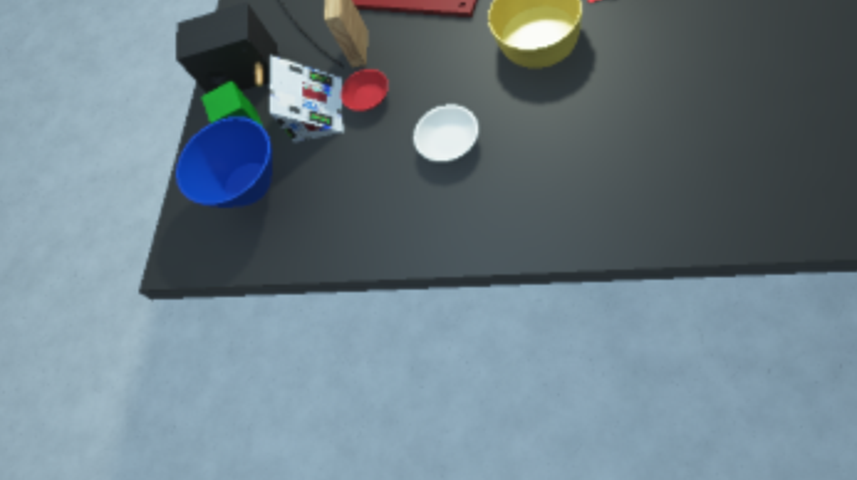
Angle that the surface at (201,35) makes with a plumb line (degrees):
89
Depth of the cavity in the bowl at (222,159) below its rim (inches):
2.3
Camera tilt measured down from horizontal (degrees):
61
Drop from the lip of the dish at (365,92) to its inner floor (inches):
0.6
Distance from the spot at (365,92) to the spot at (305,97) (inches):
3.0
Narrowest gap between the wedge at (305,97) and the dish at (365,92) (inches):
0.5
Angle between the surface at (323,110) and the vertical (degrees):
43
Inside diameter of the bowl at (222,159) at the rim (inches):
4.4
